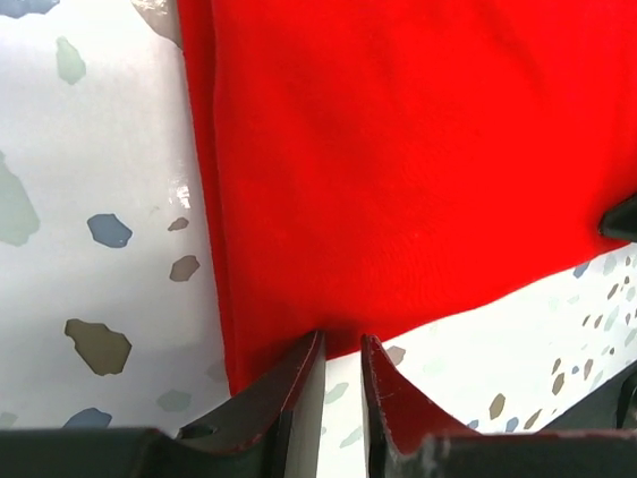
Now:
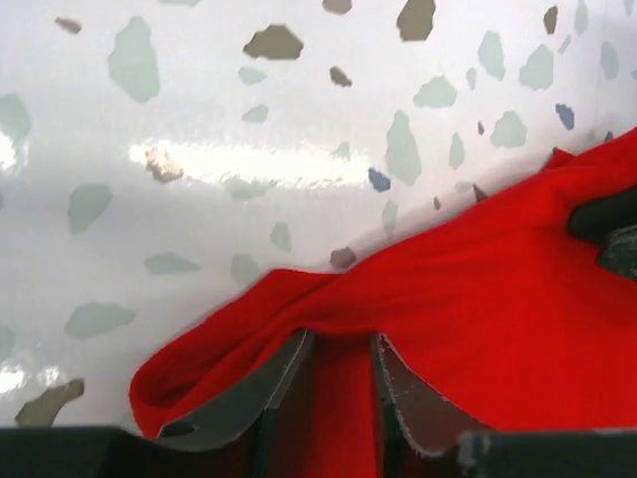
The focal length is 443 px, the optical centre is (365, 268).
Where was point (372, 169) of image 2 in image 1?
out of view
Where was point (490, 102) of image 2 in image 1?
out of view
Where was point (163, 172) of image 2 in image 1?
out of view
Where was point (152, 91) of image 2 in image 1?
out of view
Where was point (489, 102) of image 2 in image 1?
out of view
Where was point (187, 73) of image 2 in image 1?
out of view
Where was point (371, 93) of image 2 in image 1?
out of view
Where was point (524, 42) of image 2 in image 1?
out of view
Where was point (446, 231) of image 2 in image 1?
out of view
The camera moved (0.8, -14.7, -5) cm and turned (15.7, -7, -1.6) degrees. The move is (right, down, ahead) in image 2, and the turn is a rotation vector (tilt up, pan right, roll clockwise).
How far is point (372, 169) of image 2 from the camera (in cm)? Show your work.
Match in image 1: out of view, so can't triangulate
Depth ≈ 16.2 cm
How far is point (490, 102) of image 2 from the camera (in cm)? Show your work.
Match in image 1: out of view, so can't triangulate
Depth ≈ 18.5 cm
